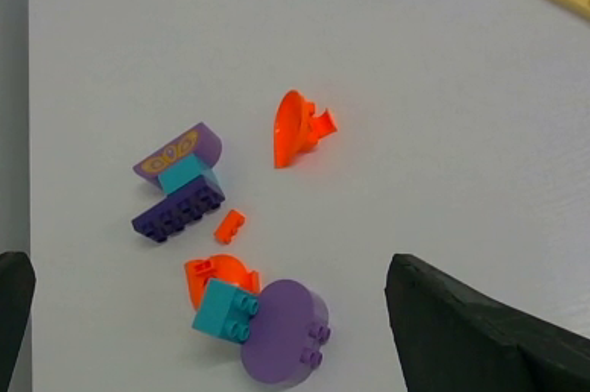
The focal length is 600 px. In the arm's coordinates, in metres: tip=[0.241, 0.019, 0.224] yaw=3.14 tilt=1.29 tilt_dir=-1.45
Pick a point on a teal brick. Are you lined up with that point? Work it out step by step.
Teal brick: pixel (227, 310)
Where the gripper would land if lowered straight down: (390, 362)
Offset right in the picture ≈ -0.078 m
Offset up in the picture ≈ 0.028 m
Picture right, in the arm's axes = (cos(yaw), sin(yaw)) = (cos(3.14), sin(3.14)) = (-1.000, 0.002)
Picture up, in the arm's axes = (-sin(yaw), cos(yaw)) = (-0.002, -1.000)
Move = offset right * picture right + offset up * picture up = -0.078 * (-1.000, 0.002) + 0.028 * (-0.002, -1.000) = (0.078, -0.028) m
New position = tip + move = (0.241, 0.019) + (0.078, -0.028) = (0.319, -0.009) m
Length of the move = sqrt(0.078^2 + (-0.028)^2) = 0.083 m
Lined up (within 0.02 m)? 0.083 >= 0.02, so no
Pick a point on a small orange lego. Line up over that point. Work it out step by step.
Small orange lego: pixel (297, 131)
Where the gripper would land if lowered straight down: (390, 362)
Offset right in the picture ≈ -0.045 m
Offset up in the picture ≈ 0.159 m
Picture right, in the arm's axes = (cos(yaw), sin(yaw)) = (cos(3.14), sin(3.14)) = (-1.000, 0.002)
Picture up, in the arm's axes = (-sin(yaw), cos(yaw)) = (-0.002, -1.000)
Move = offset right * picture right + offset up * picture up = -0.045 * (-1.000, 0.002) + 0.159 * (-0.002, -1.000) = (0.045, -0.159) m
New position = tip + move = (0.241, 0.019) + (0.045, -0.159) = (0.286, -0.140) m
Length of the move = sqrt(0.045^2 + (-0.159)^2) = 0.165 m
Lined up to begin with (within 0.02 m)? 0.165 >= 0.02, so no
